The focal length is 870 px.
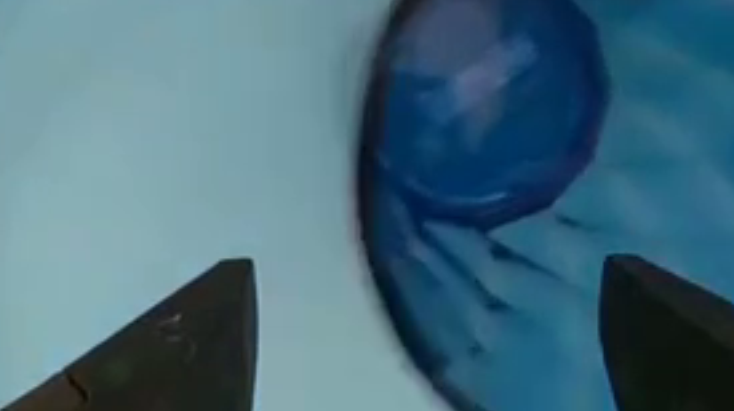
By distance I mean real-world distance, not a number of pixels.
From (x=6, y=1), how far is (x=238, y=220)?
0.075 metres

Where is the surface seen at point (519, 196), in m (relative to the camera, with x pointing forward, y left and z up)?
(0.208, -0.036, 0.002)

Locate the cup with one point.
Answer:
(697, 145)

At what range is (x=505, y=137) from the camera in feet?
0.668

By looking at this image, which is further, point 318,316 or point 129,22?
point 318,316

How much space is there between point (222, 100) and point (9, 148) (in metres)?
0.052

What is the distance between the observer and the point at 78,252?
214 millimetres

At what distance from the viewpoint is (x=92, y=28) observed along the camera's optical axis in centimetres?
19.8

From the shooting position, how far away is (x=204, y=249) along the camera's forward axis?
218 millimetres

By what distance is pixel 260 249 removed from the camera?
220 mm

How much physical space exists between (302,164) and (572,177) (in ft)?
0.216

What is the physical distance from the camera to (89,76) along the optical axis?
203mm

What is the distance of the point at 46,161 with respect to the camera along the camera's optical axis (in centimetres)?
20.7

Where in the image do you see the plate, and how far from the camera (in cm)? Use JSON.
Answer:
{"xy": [28, 198], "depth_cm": 20.8}

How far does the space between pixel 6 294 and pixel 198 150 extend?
0.059 metres

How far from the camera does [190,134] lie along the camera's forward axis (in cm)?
21.1

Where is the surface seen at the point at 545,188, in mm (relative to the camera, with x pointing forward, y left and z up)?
(207, -42, 4)
